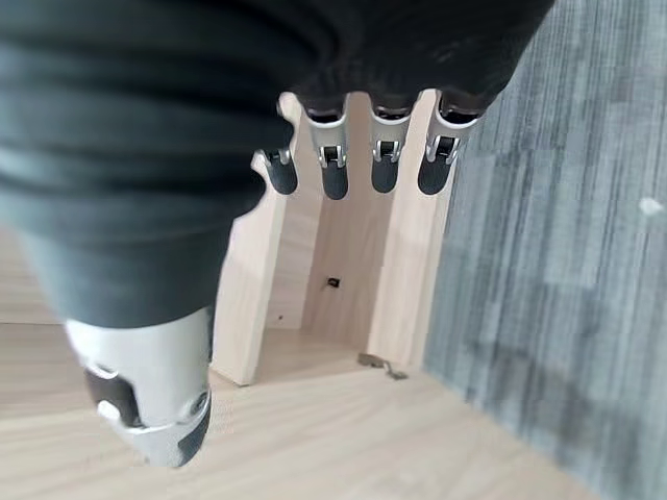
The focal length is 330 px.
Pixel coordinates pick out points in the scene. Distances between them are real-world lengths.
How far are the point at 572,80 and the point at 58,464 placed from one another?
883 mm

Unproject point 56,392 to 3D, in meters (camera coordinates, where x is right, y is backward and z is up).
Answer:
(-0.206, -0.260, -0.100)

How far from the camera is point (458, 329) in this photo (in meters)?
0.670

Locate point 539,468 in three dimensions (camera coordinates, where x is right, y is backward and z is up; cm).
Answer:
(30.9, -46.0, -28.4)

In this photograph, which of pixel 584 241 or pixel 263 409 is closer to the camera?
pixel 263 409

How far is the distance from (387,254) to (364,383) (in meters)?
0.321

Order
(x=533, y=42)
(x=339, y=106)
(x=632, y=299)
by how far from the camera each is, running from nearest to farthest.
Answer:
(x=339, y=106)
(x=632, y=299)
(x=533, y=42)

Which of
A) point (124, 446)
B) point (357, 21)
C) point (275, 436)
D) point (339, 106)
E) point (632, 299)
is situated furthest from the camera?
point (632, 299)

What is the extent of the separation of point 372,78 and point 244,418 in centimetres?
31.4

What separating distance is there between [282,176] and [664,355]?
2.082ft

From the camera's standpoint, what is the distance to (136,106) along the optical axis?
4.1 centimetres

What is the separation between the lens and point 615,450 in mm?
492

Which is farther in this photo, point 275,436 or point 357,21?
point 275,436

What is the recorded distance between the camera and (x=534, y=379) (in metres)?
0.575

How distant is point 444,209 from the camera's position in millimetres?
716

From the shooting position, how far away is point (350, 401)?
42.2cm

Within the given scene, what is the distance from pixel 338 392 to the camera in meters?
0.431

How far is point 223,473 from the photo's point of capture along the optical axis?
0.802 feet

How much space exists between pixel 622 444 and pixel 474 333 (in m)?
0.258

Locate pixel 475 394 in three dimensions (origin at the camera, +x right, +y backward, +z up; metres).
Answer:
(0.300, -0.629, -0.245)

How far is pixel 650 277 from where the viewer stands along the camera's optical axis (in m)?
0.500

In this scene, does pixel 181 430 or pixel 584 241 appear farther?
pixel 584 241

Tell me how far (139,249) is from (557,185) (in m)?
0.732
